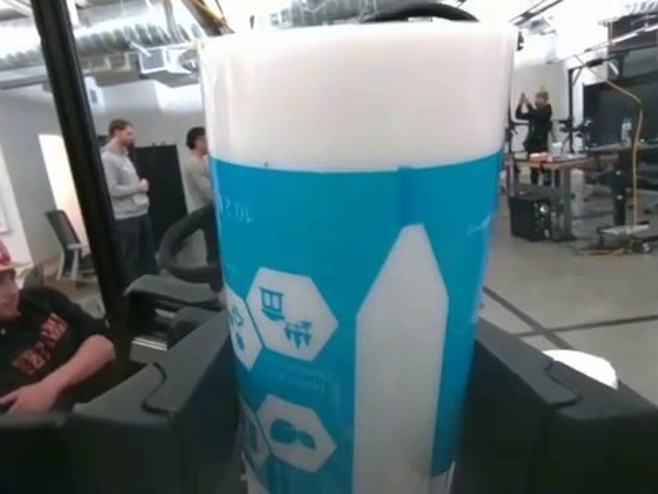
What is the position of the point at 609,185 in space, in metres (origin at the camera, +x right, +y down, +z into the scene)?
(2.753, -0.601, 4.571)

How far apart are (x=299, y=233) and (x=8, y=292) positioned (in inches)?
58.11

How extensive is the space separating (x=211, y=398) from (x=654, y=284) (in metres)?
4.20

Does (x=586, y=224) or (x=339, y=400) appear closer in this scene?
(x=339, y=400)

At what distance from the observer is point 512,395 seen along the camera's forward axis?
0.07m

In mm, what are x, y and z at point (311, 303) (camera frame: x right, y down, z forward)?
(-3, 9, 68)

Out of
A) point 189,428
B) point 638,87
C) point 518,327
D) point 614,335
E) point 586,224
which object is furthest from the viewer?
point 586,224

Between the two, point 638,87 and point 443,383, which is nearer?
point 443,383

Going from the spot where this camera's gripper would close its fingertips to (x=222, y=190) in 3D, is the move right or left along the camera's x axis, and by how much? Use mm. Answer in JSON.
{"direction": "left", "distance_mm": 19}

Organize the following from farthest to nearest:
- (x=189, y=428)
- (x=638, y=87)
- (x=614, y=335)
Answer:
(x=638, y=87) > (x=614, y=335) > (x=189, y=428)

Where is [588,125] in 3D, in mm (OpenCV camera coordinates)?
(2666, -1251, 4765)

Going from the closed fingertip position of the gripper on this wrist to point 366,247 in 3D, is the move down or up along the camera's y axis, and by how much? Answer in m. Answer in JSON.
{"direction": "up", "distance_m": 0.019}

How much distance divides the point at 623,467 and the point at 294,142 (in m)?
0.06

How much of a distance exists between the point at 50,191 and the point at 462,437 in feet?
18.74

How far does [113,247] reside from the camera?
62.8cm

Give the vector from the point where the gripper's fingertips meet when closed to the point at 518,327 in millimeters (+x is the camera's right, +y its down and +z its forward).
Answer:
(1285, 529, 3014)

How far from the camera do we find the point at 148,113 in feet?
15.35

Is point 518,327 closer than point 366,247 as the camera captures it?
No

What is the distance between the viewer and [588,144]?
4766 mm

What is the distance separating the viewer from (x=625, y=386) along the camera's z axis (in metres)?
2.28

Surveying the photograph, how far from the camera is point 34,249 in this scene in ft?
15.34

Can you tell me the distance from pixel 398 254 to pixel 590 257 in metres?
4.81

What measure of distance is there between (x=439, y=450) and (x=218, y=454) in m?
0.04

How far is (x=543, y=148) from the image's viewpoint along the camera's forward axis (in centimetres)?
517.9

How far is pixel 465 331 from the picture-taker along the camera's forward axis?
76 mm

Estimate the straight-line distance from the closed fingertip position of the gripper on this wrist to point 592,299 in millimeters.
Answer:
3788

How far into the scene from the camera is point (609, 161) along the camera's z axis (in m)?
4.47
